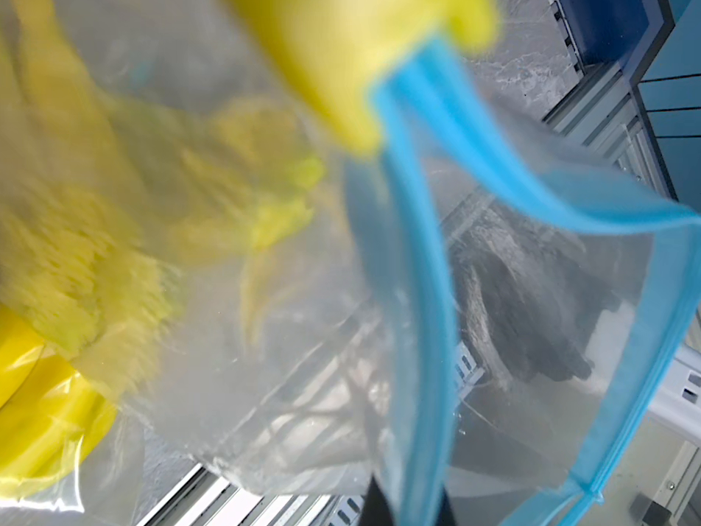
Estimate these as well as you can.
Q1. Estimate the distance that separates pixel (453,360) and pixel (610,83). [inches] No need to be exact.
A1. 23 in

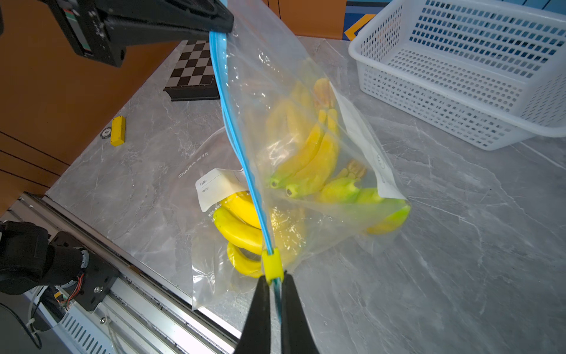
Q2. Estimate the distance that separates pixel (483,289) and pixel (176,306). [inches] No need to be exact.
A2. 19 in

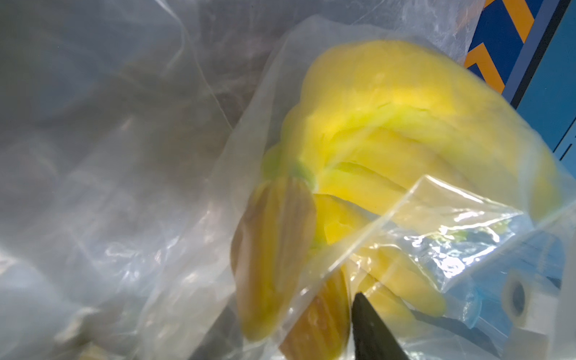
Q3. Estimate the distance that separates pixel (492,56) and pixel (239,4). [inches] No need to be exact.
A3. 17 in

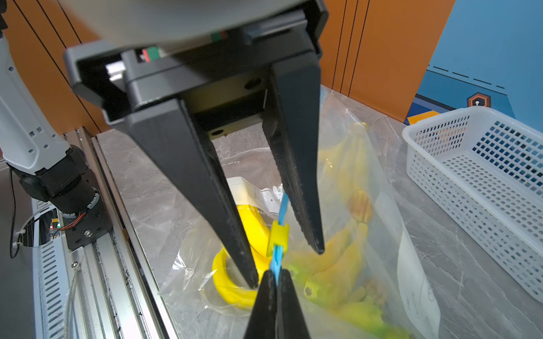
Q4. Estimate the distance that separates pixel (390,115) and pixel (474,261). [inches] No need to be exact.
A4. 17 in

